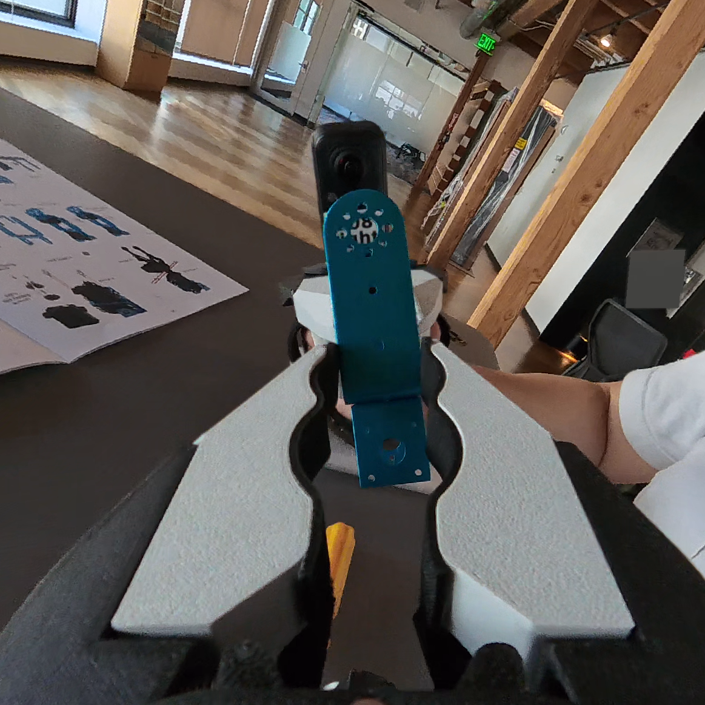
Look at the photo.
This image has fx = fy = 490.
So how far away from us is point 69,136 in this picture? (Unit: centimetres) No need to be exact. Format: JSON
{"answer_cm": 62}
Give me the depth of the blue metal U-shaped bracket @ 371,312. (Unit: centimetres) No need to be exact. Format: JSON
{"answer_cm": 14}
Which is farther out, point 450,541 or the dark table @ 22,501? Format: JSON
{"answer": "dark table @ 22,501"}
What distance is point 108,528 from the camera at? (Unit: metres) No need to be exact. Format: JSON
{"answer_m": 0.08}
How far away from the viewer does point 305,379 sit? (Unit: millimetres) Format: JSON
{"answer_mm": 115}
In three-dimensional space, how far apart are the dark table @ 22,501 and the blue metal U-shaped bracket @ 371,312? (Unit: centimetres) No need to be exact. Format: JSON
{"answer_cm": 18}
